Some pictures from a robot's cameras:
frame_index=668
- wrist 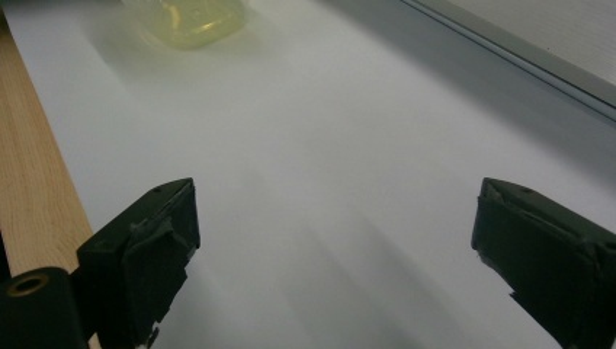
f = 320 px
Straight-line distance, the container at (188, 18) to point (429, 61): 17 cm.
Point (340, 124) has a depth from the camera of 17 cm.
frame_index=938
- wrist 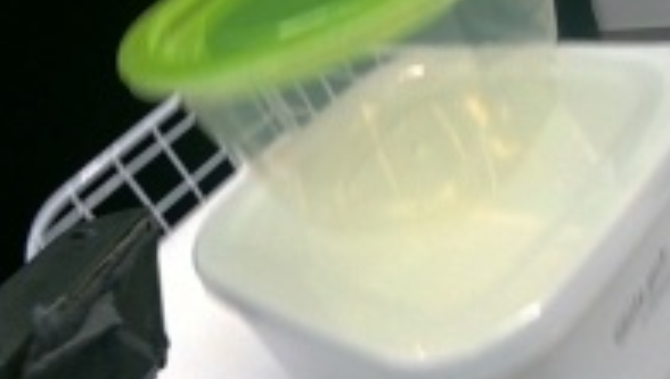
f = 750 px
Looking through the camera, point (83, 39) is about 117 cm away.
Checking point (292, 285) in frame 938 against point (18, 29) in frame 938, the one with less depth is point (292, 285) in frame 938.
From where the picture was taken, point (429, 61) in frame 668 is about 20 cm away.
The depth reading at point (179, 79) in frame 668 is 20 cm.
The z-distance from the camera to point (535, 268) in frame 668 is 7 cm.
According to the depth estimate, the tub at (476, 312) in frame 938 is 15 cm from the camera.
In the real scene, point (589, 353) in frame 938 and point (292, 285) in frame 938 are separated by 7 cm, point to point.
